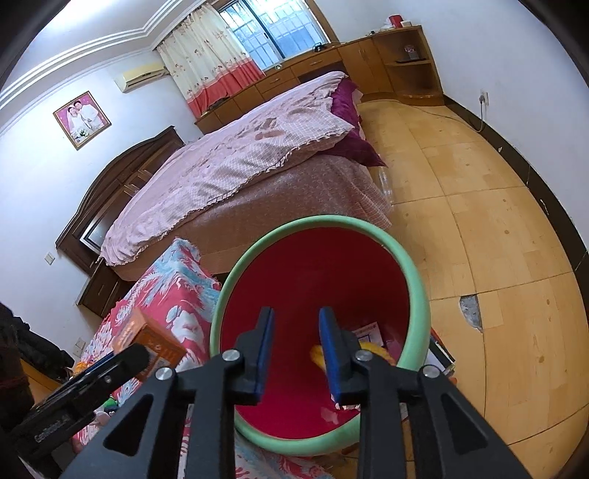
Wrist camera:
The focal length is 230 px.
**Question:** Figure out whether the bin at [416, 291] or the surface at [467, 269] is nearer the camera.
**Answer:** the bin at [416, 291]

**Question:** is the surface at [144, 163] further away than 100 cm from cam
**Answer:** yes

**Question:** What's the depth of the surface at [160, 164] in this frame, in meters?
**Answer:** 2.166 m

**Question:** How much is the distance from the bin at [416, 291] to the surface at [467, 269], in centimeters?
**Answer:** 67.6 cm

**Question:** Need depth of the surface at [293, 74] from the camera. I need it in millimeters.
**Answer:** 2087 mm

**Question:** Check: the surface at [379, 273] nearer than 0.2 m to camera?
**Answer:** no

